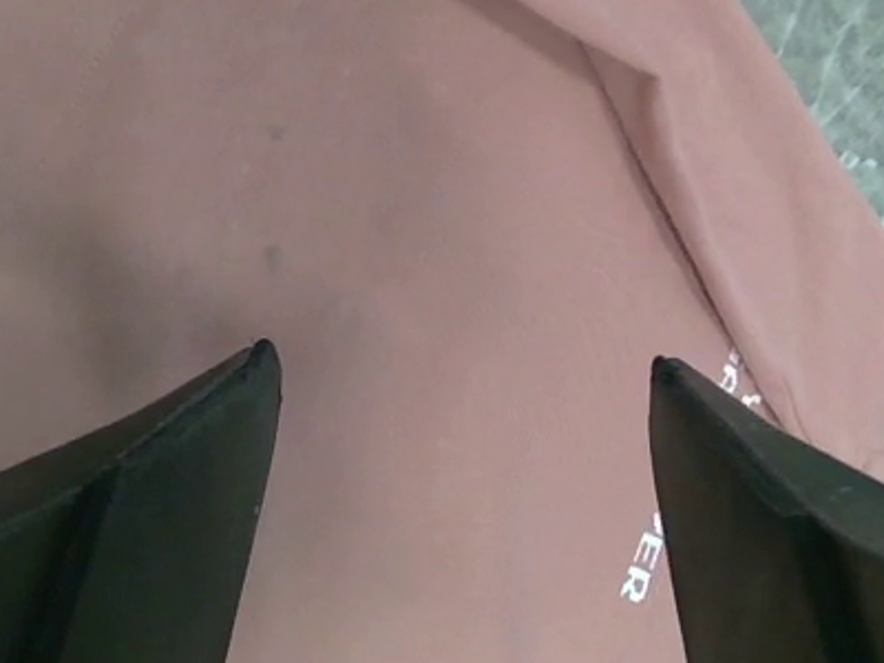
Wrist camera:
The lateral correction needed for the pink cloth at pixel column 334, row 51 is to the left.
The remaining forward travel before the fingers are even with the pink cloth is 105 millimeters.
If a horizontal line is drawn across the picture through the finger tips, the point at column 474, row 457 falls below it.
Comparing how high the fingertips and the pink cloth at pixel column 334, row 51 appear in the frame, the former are lower.
